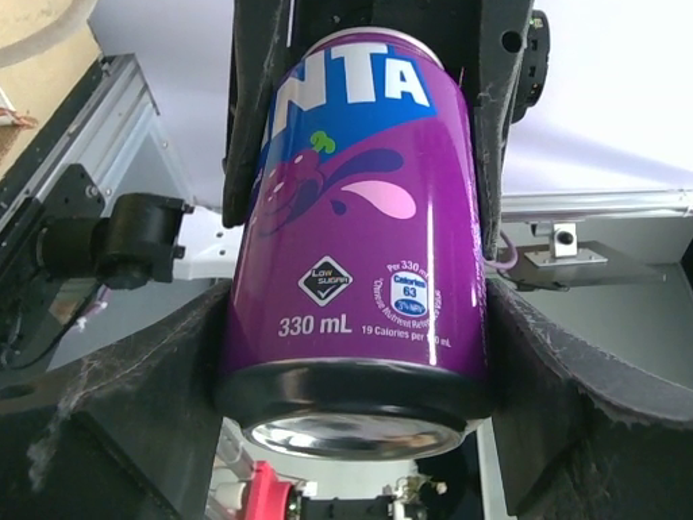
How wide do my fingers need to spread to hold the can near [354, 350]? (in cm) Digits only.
5.8
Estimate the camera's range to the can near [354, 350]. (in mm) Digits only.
98
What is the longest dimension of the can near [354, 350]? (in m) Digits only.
0.115
